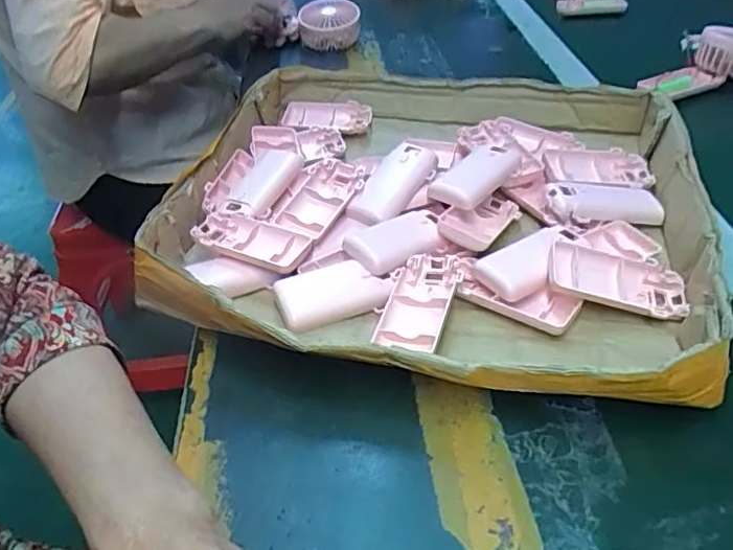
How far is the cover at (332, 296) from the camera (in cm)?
43.6
